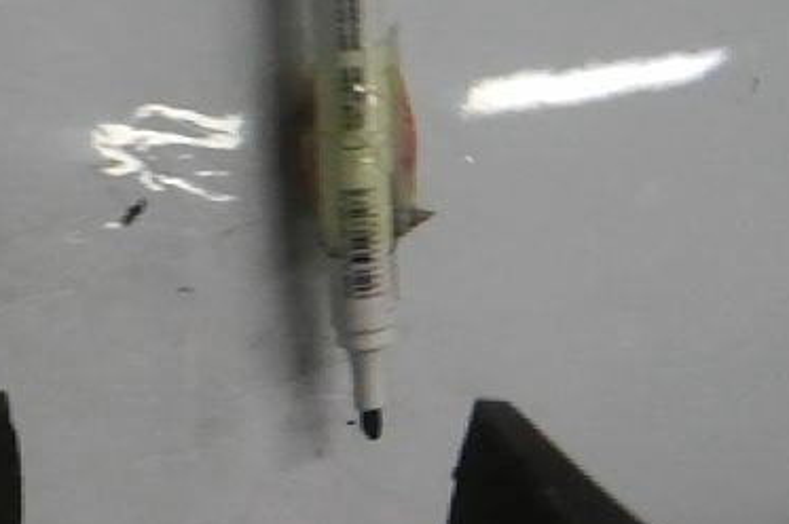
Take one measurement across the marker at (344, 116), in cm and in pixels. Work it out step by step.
Real span: about 1.8 cm
Opposite edges: (316, 118), (397, 115)
Apparent span = sqrt((397 - 316)^2 + (118 - 115)^2) = 81 px
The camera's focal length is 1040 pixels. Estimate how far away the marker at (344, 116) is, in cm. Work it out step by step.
Depth = focal length * real span / apparent span = 1040 * 1.8 / 81 = 23.1 cm
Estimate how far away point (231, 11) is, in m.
0.234
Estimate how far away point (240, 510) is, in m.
0.245
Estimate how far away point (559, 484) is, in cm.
9.4
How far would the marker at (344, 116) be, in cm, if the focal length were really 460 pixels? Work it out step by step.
Depth = focal length * real span / apparent span = 460 * 1.8 / 81 = 10.2 cm
